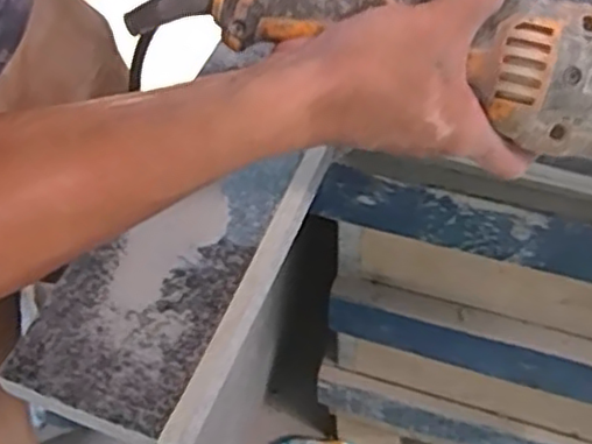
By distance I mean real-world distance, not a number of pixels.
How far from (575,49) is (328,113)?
0.359 ft

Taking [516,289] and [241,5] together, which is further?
[516,289]

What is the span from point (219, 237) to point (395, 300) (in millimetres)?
355

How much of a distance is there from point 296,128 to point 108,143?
7.9 cm

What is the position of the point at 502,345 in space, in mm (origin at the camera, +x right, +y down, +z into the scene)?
(191, 113, 705)

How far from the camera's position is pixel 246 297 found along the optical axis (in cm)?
38.9

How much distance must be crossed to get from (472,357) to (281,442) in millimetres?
444

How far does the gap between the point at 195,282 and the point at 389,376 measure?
1.802 ft

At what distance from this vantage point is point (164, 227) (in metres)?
0.41

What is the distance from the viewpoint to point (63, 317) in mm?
386

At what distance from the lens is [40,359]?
1.219 feet

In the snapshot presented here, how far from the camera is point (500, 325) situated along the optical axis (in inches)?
27.87

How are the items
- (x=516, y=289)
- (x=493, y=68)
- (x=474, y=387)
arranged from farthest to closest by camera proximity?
(x=474, y=387)
(x=516, y=289)
(x=493, y=68)

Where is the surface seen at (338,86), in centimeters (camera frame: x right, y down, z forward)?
(1.8, -5.7, 31.5)

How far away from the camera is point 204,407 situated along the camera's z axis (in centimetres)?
36.0

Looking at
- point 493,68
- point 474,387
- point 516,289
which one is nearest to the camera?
point 493,68

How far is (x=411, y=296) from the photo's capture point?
729 millimetres

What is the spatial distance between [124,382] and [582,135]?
23.9cm

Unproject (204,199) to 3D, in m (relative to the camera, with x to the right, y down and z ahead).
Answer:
(-0.051, -0.013, 0.423)

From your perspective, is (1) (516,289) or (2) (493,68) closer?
(2) (493,68)

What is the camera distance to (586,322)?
0.68 m

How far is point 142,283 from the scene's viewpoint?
39.5 cm
